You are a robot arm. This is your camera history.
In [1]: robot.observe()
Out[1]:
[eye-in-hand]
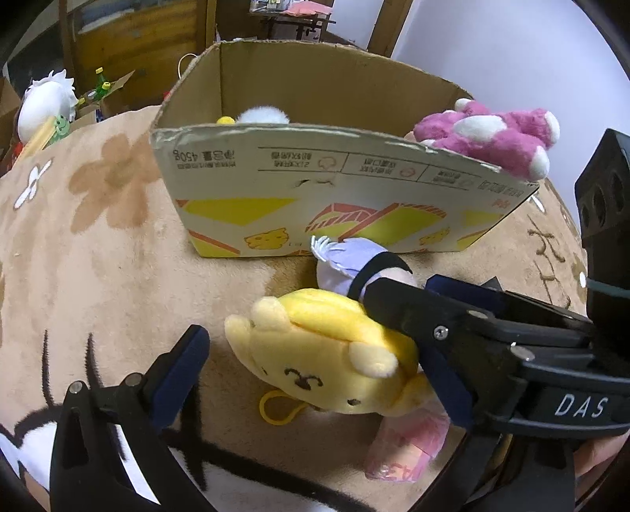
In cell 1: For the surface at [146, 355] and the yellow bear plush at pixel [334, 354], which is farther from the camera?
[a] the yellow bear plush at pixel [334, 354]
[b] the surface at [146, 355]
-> b
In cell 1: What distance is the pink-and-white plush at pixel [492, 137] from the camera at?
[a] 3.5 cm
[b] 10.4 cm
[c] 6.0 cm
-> b
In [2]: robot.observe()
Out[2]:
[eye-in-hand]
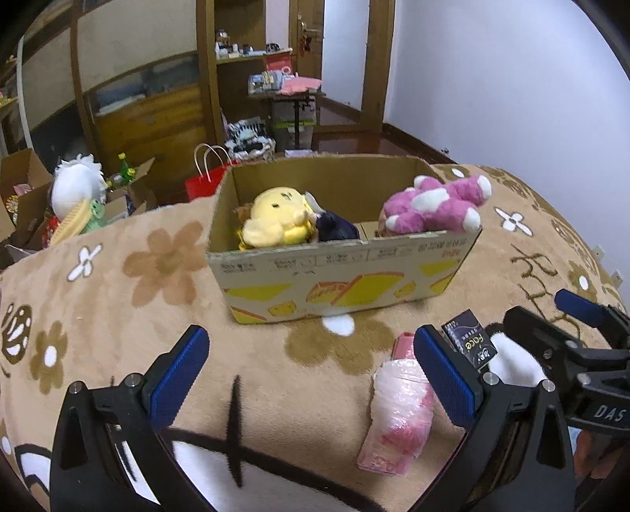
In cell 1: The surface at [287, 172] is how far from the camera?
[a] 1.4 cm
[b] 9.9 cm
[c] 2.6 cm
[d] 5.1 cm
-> b
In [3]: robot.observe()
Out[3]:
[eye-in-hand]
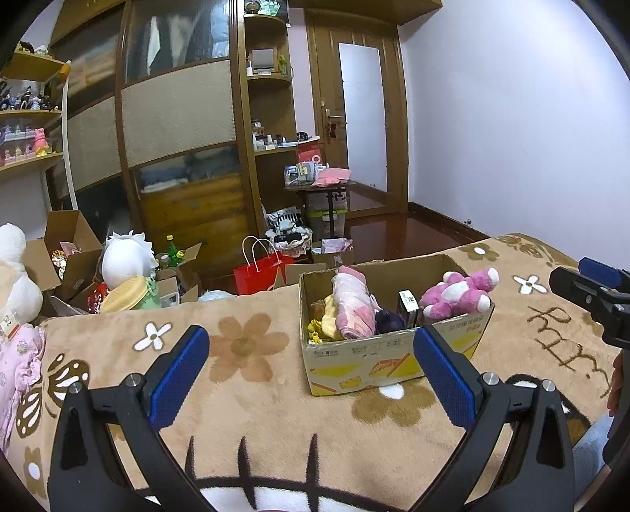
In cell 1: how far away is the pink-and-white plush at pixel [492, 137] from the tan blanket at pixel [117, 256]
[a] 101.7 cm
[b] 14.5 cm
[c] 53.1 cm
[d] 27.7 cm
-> d
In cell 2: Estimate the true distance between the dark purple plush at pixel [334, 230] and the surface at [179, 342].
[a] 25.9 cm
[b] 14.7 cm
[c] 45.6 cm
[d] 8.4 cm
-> b
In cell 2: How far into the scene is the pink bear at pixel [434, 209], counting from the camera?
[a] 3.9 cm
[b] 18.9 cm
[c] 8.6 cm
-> b
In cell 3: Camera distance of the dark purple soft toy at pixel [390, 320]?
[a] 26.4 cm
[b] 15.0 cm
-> a
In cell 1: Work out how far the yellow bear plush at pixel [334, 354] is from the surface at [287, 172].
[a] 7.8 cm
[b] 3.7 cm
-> a
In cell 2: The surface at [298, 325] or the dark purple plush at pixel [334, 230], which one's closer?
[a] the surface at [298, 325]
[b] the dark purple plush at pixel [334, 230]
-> b
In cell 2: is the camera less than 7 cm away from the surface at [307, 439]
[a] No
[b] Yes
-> a
